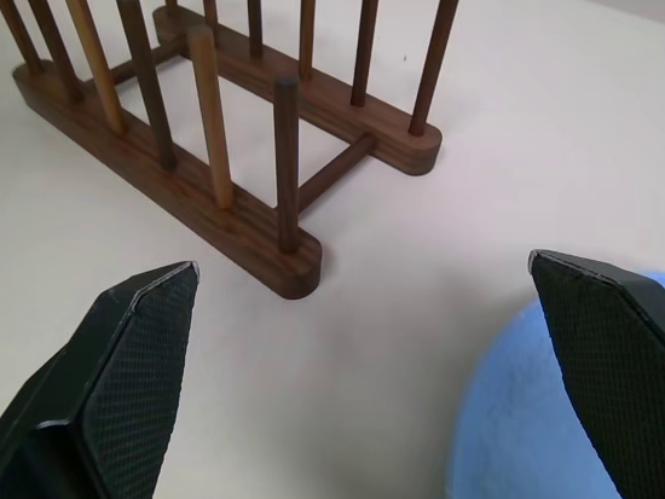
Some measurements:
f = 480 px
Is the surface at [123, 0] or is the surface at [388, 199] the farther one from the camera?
The surface at [388, 199].
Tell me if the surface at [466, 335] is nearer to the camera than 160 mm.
No.
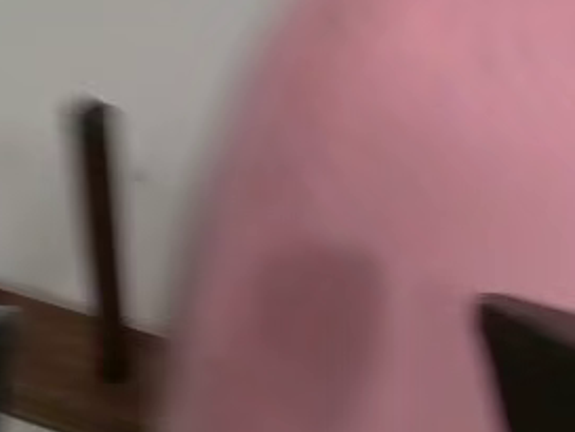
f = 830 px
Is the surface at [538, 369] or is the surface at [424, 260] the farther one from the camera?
The surface at [424, 260].
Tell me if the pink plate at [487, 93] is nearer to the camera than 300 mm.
Yes.
